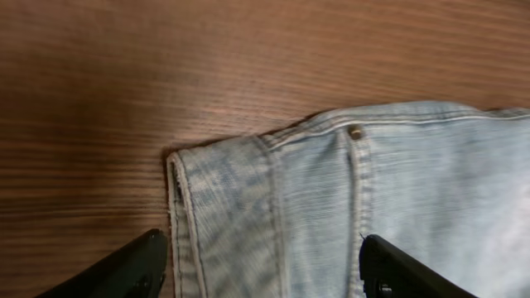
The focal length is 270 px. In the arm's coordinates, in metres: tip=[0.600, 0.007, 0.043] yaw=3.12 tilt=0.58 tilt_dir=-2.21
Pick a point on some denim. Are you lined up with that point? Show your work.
Denim: pixel (280, 194)
Spot straight below the gripper: (236, 219)
Error right in the image ≈ 0.023 m
Error up in the image ≈ 0.011 m
Image right, in the arm's axes = (cos(yaw), sin(yaw)) = (cos(3.12), sin(3.12)) = (-1.000, 0.022)
Image up, in the arm's axes = (-sin(yaw), cos(yaw)) = (-0.022, -1.000)
Move = error right · image right + error up · image up = 0.023 · (-1.000, 0.022) + 0.011 · (-0.022, -1.000) = (-0.023, -0.010) m
New position = tip + move = (0.600, 0.007) + (-0.023, -0.010) = (0.577, -0.003) m
Distance to move = √((-0.023)² + (-0.010)²) = 0.025 m
Lined up (within 0.02 m)? 0.025 ≥ 0.02, so no
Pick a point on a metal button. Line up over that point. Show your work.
Metal button: pixel (354, 129)
Spot straight below the gripper: (236, 219)
Error right in the image ≈ 0.066 m
Error up in the image ≈ 0.046 m
Image right, in the arm's axes = (cos(yaw), sin(yaw)) = (cos(3.12), sin(3.12)) = (-1.000, 0.022)
Image up, in the arm's axes = (-sin(yaw), cos(yaw)) = (-0.022, -1.000)
Move = error right · image right + error up · image up = 0.066 · (-1.000, 0.022) + 0.046 · (-0.022, -1.000) = (-0.067, -0.045) m
New position = tip + move = (0.600, 0.007) + (-0.067, -0.045) = (0.533, -0.038) m
Distance to move = √((-0.067)² + (-0.045)²) = 0.081 m
Already lined up (within 0.02 m)? 0.081 ≥ 0.02, so no
